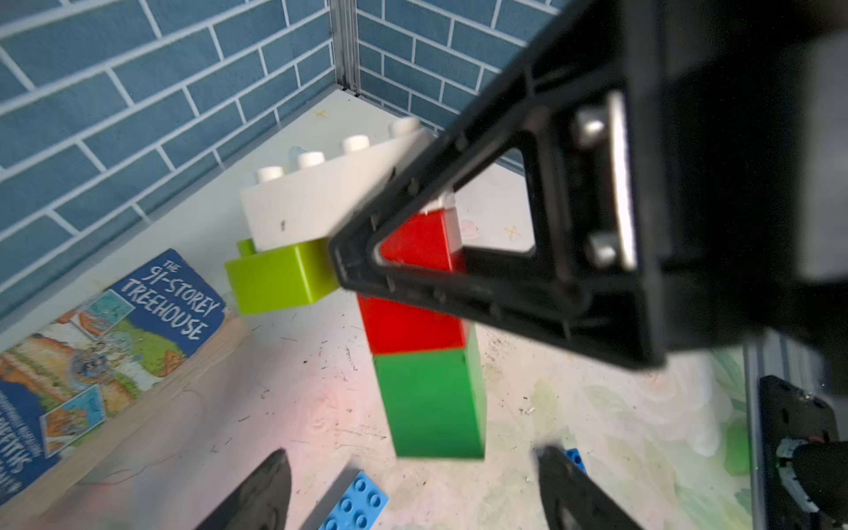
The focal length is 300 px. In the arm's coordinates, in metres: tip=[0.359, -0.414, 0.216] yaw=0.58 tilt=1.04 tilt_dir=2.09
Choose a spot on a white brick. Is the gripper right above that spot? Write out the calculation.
White brick: pixel (312, 202)
Spot straight below the gripper: (388, 473)
Error right in the image ≈ -0.038 m
Error up in the image ≈ 0.066 m
Image right, in the arm's axes = (cos(yaw), sin(yaw)) = (cos(0.58), sin(0.58)) = (0.836, 0.548)
Image up, in the arm's axes = (-sin(yaw), cos(yaw)) = (-0.548, 0.836)
Move = error right * image right + error up * image up = -0.038 * (0.836, 0.548) + 0.066 * (-0.548, 0.836) = (-0.068, 0.034) m
New position = tip + move = (0.359, -0.414) + (-0.068, 0.034) = (0.291, -0.380) m
Distance to move = sqrt((-0.068)^2 + 0.034^2) = 0.076 m
Lined up (within 0.02 m)? 0.076 >= 0.02, so no
